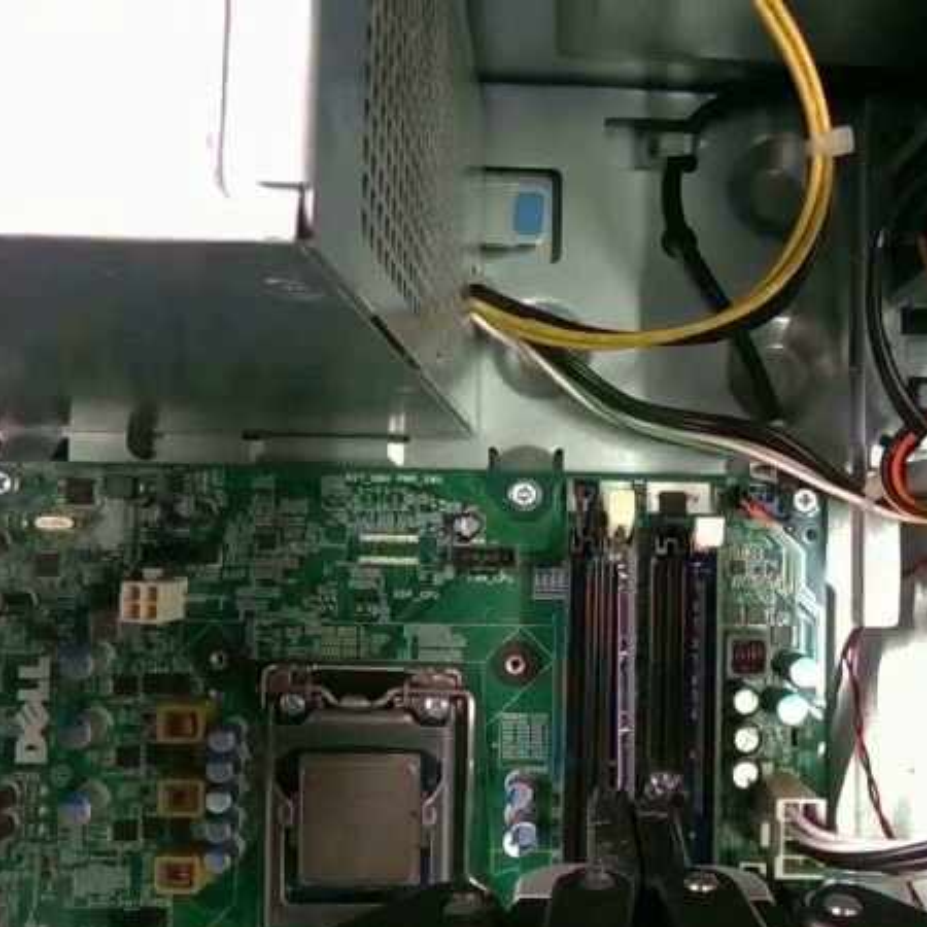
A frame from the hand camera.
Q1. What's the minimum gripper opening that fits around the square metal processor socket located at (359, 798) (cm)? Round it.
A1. 3 cm.

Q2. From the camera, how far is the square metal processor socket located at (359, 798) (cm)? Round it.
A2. 20 cm.

